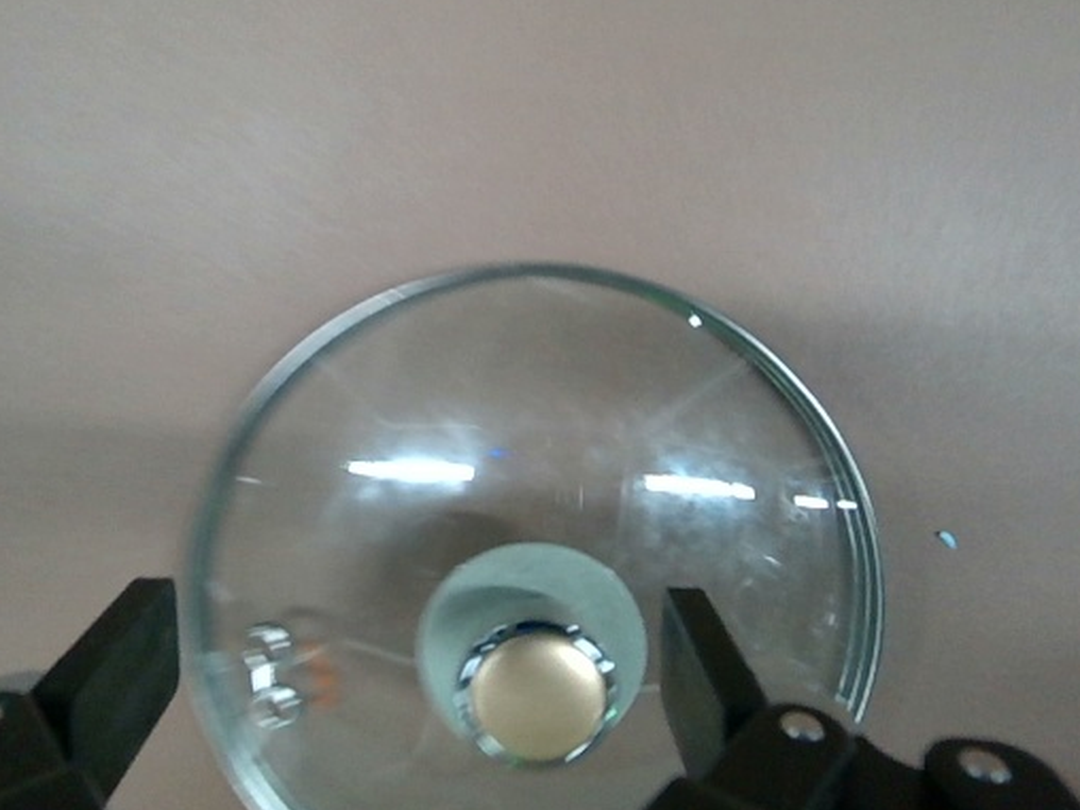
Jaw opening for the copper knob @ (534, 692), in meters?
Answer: It measures about 0.068 meters.
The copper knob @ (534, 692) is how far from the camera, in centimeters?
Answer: Estimated at 23.0 centimeters.
